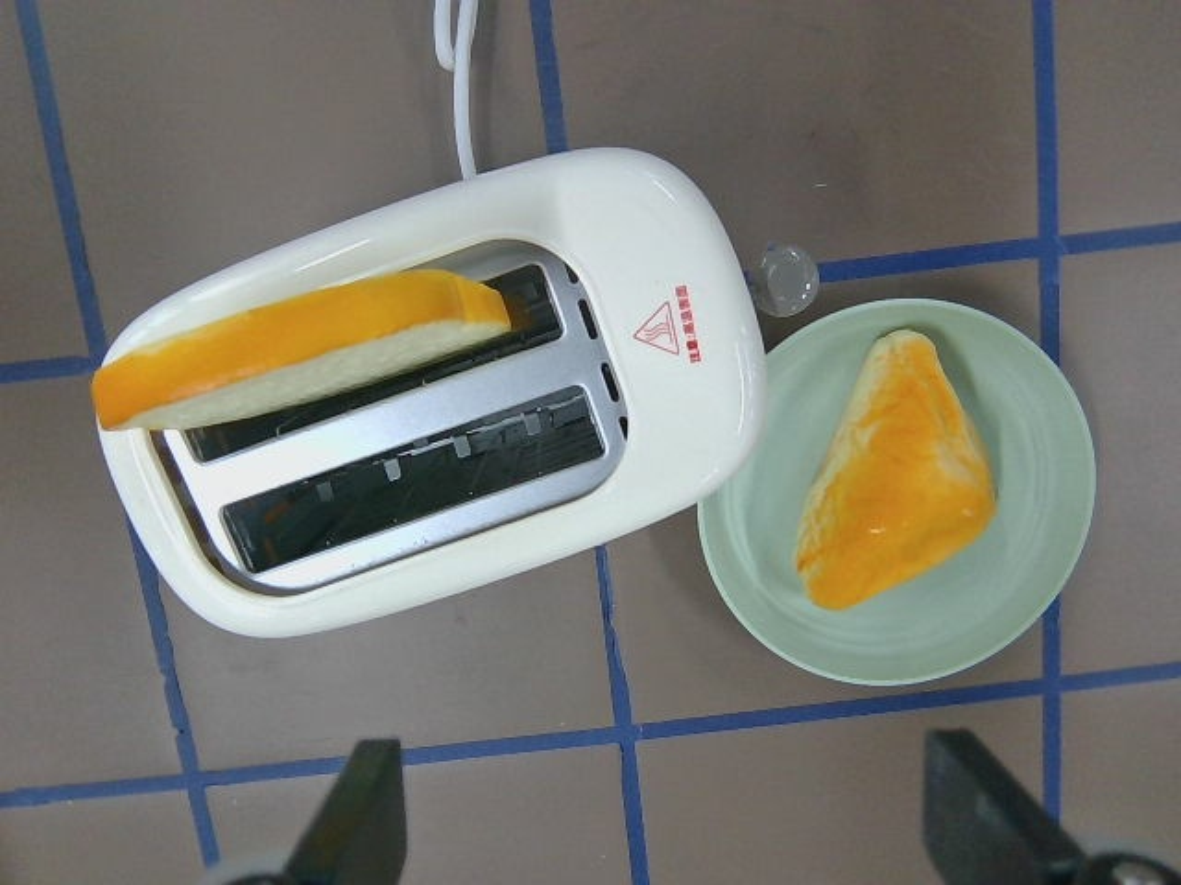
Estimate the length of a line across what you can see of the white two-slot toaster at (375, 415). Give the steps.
True size ~ 21.7 cm
Edges: (124, 501), (746, 289)
Apparent size = sqrt((746 - 124)**2 + (501 - 289)**2) = 657 px
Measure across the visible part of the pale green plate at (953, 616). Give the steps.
True size ~ 19.8 cm
Edges: (825, 673), (986, 315)
Apparent size = sqrt((986 - 825)**2 + (673 - 315)**2) = 393 px
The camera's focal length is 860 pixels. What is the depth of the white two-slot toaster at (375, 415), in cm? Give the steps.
Depth = focal length * true size / apparent size = 860 * 21.7 / 657 = 28.4 cm
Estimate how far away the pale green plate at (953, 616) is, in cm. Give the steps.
Depth = focal length * true size / apparent size = 860 * 19.8 / 393 = 43.3 cm
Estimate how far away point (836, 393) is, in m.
0.437
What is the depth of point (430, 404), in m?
0.283
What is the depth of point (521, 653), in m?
0.470
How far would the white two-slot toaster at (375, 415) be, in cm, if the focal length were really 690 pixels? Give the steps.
Depth = focal length * true size / apparent size = 690 * 21.7 / 657 = 22.8 cm
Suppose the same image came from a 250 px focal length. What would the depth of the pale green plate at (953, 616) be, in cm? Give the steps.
Depth = focal length * true size / apparent size = 250 * 19.8 / 393 = 12.6 cm
